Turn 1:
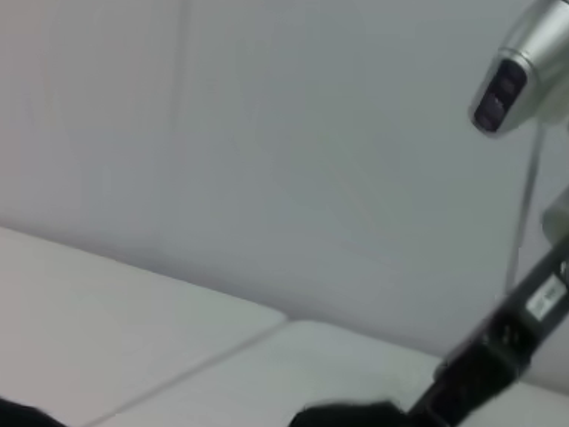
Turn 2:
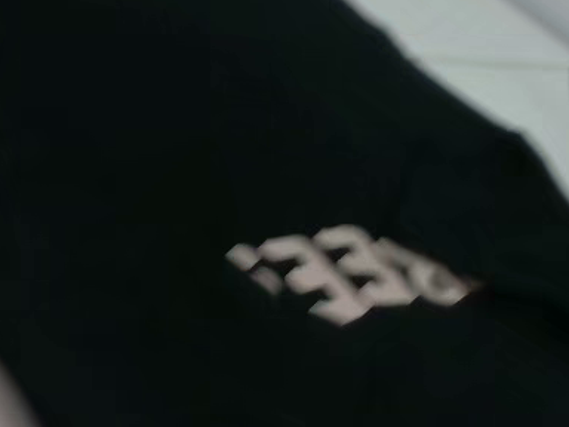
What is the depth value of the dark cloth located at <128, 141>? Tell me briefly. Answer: Looks like 0.439 metres.
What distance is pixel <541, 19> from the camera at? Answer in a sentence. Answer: That's 1.083 metres.
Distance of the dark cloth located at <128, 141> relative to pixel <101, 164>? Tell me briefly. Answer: Approximately 0.030 metres.
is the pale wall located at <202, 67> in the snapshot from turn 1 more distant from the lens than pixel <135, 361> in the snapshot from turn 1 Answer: Yes
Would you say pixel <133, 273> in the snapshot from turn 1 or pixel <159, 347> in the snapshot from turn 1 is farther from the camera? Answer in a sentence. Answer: It would be pixel <133, 273> in the snapshot from turn 1.
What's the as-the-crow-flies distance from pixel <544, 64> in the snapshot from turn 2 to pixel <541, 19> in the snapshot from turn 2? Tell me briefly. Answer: ~0.164 metres
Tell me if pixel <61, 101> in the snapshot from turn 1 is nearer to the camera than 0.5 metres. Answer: No
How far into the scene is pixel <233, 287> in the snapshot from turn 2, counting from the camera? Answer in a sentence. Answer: It's about 0.386 metres away.
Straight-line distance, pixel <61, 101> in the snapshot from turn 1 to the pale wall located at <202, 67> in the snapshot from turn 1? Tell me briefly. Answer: Just about 0.182 metres.
